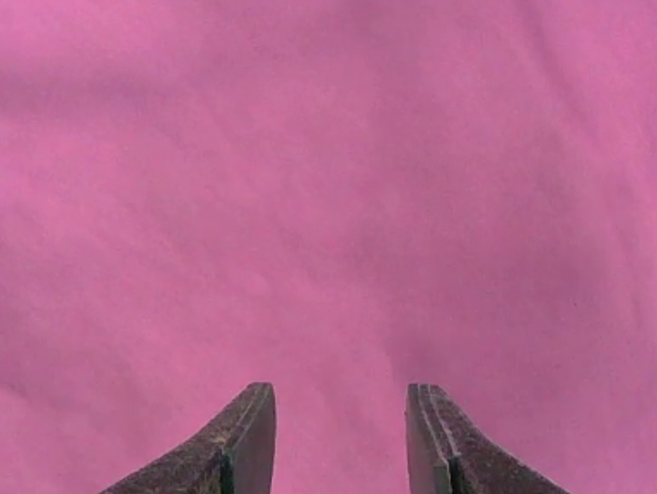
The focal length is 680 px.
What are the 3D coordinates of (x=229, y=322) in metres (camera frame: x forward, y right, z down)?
(0.206, -0.030, 0.023)

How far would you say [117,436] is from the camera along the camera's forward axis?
8.76 inches

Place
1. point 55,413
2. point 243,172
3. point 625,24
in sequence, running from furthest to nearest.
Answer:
1. point 55,413
2. point 243,172
3. point 625,24

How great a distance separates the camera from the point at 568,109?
0.176 m

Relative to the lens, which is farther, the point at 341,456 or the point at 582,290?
the point at 341,456

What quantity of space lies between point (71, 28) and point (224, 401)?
4.54 inches

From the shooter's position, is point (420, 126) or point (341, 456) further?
point (341, 456)

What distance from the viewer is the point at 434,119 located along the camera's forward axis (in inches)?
7.17

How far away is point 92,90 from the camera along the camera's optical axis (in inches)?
7.66

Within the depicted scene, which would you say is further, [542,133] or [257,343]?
[257,343]

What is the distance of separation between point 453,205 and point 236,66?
69 millimetres

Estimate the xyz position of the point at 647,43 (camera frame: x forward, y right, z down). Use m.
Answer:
(0.168, 0.080, -0.051)

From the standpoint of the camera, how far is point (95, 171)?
7.89 inches

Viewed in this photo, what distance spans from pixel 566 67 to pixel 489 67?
0.77 inches

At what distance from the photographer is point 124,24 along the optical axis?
188 mm

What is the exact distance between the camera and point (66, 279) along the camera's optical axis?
0.211 metres

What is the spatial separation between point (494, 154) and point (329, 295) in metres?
0.061

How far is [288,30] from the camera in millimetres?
182

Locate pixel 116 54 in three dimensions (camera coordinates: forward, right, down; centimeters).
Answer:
(19.1, -5.7, -5.1)

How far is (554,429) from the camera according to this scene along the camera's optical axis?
7.82 inches

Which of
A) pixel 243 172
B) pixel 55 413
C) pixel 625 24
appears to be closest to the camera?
pixel 625 24

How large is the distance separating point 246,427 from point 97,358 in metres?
0.121

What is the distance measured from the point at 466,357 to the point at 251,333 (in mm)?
65
